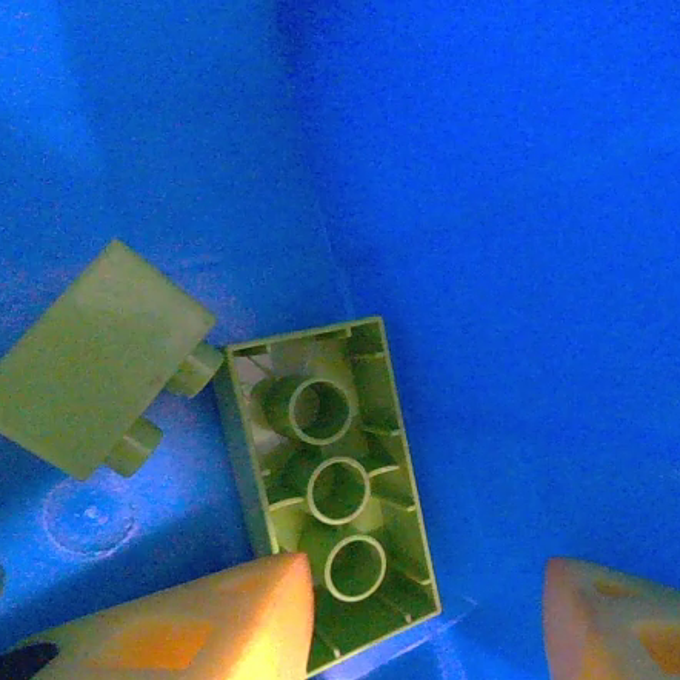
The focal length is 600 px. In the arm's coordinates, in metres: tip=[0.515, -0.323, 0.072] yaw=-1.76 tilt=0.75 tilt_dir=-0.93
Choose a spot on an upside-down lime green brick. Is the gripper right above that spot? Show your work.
Upside-down lime green brick: pixel (331, 477)
Going straight down, the gripper lands at: (350, 549)
Offset right in the picture ≈ -0.003 m
Offset up in the picture ≈ 0.014 m
Picture right, in the arm's axes = (cos(yaw), sin(yaw)) = (cos(-1.76), sin(-1.76)) = (-0.188, -0.982)
Picture up, in the arm's axes = (-sin(yaw), cos(yaw)) = (0.982, -0.188)
Move = offset right × picture right + offset up × picture up = -0.003 × (-0.188, -0.982) + 0.014 × (0.982, -0.188) = (0.014, 0.000) m
Target = tip + move = (0.515, -0.323) + (0.014, 0.000) = (0.529, -0.323) m
Length of the move = √(0.014² + 0.000²) = 0.014 m
Lined up (within 0.02 m)? 0.014 < 0.02, so yes
